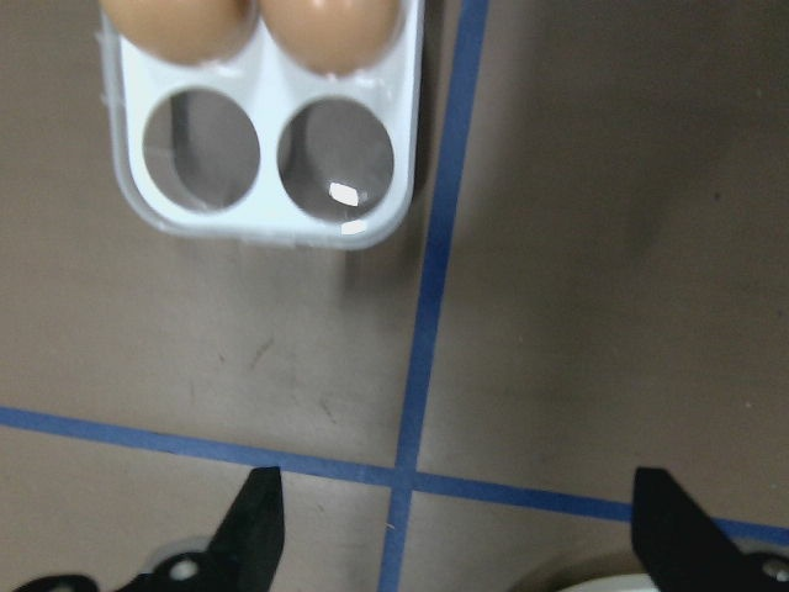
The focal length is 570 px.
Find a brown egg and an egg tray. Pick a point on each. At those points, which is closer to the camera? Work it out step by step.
Brown egg: pixel (338, 37), depth ≈ 15.9 cm
Egg tray: pixel (322, 147), depth ≈ 21.6 cm
Depths: 15.9 < 21.6
Answer: brown egg
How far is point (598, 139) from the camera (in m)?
0.214
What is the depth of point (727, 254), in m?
0.223
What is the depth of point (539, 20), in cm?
20.4
